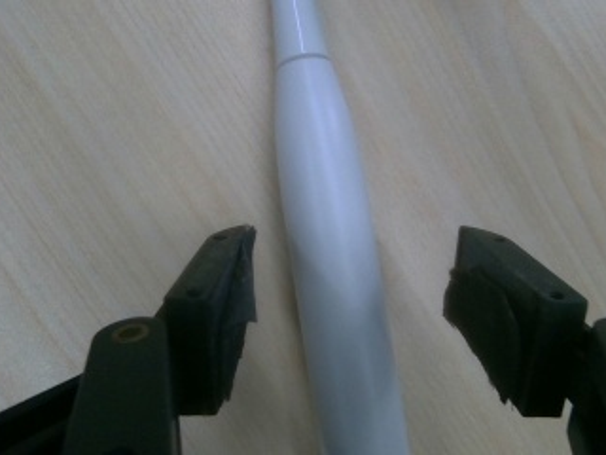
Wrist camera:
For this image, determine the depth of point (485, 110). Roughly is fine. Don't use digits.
Fourteen centimetres

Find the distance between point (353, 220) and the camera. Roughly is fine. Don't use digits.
Twelve centimetres

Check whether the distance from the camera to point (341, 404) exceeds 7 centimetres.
Yes

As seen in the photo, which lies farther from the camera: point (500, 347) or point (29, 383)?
Point (29, 383)

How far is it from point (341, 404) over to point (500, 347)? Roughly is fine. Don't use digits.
Five centimetres

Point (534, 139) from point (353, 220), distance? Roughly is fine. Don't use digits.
Eight centimetres

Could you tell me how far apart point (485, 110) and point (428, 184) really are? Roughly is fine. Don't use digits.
Three centimetres

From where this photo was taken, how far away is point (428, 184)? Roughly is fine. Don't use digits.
Fourteen centimetres

